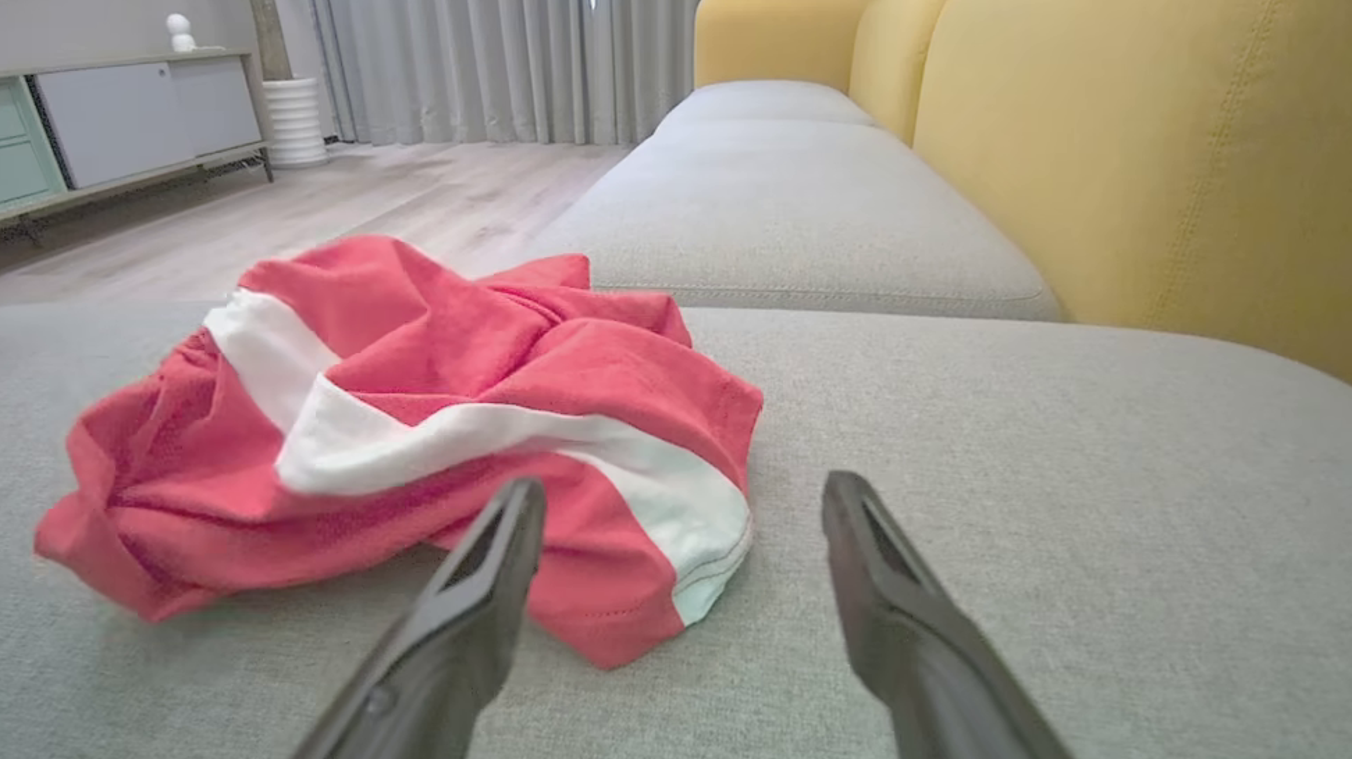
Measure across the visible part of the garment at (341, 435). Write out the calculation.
True size ≈ 21.5 cm
Edges: (90, 409), (744, 477)
Size in the image = √((744 − 90)² + (477 − 409)²) = 658 px
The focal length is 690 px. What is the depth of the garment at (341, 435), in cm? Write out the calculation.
Depth = focal length × true size / size in the image = 690 × 21.5 / 658 = 22.5 cm
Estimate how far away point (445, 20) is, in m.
3.375
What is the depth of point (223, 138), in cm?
251.4
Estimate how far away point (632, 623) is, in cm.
20.3
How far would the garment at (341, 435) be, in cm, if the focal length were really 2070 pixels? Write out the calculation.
Depth = focal length × true size / size in the image = 2070 × 21.5 / 658 = 67.6 cm
